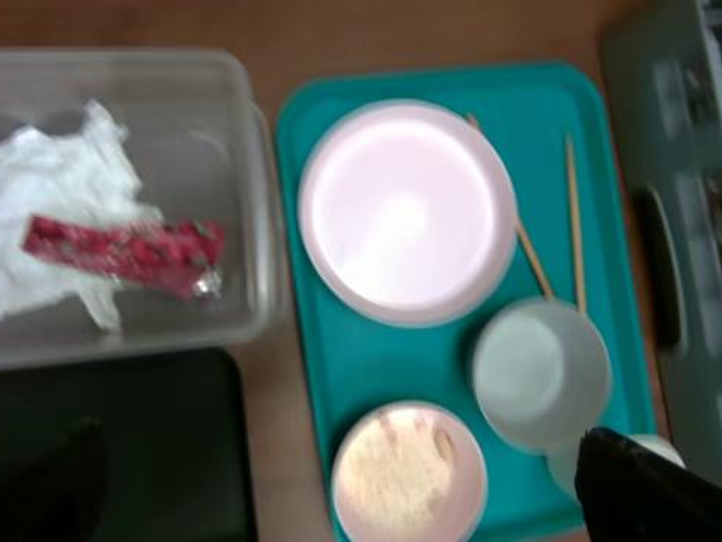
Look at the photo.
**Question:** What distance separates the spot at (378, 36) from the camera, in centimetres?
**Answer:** 43.5 centimetres

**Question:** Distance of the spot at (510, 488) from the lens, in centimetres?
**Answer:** 43.5 centimetres

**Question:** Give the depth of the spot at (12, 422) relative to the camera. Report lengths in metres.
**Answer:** 0.359 metres

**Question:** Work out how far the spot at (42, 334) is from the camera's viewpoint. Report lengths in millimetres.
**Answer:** 365 millimetres

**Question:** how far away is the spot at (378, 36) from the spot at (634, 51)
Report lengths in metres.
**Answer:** 0.230 metres

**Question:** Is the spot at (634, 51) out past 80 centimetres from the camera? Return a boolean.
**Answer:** False

